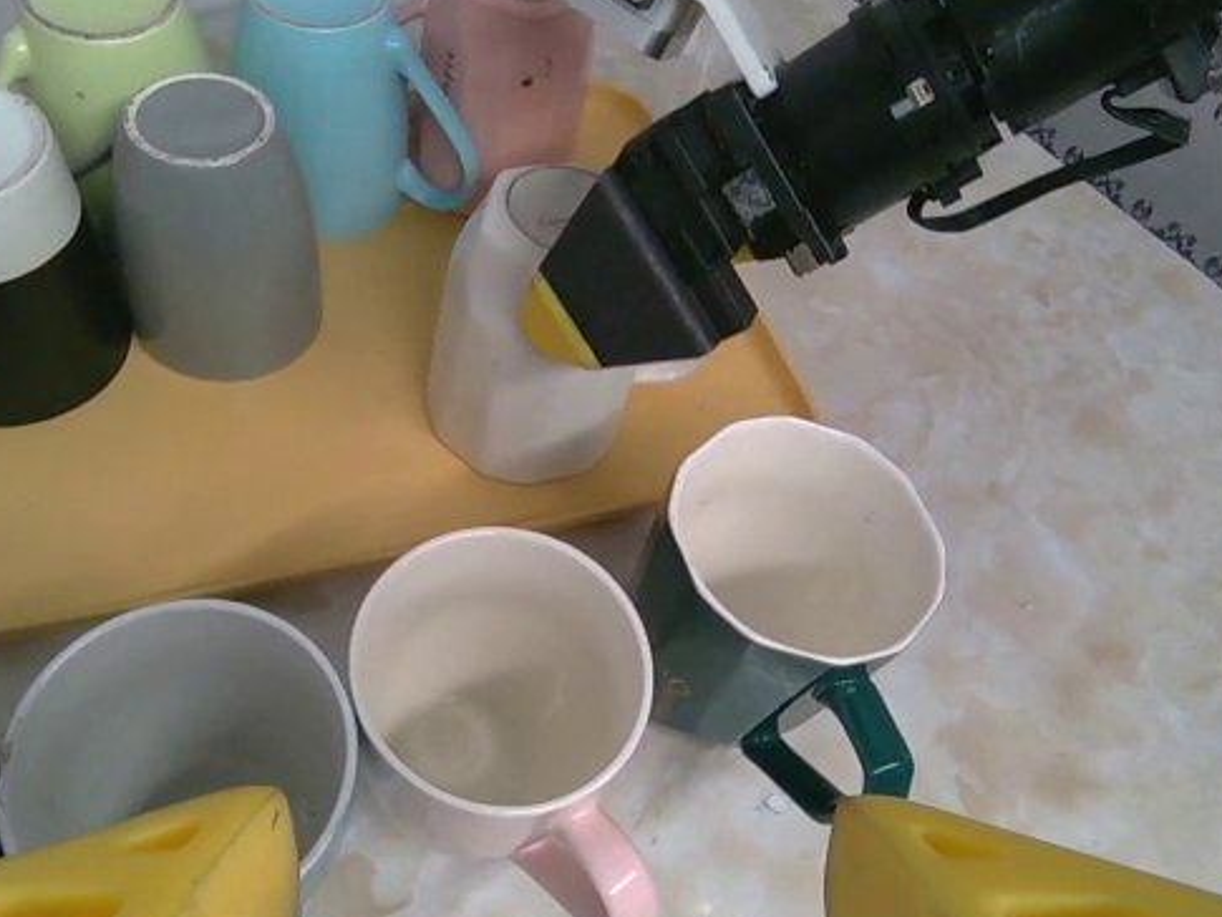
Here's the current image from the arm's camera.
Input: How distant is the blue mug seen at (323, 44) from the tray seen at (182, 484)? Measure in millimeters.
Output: 183 mm or so.
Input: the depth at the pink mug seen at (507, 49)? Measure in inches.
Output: 16.5 in or so.
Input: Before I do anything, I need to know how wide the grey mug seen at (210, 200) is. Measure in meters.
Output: Around 0.070 m, I'd say.
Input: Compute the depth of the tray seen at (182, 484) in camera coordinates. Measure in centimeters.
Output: Maybe 38.6 cm.
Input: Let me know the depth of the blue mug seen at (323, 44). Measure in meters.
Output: 0.391 m.
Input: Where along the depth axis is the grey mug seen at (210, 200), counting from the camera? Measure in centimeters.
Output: Roughly 34.8 cm.
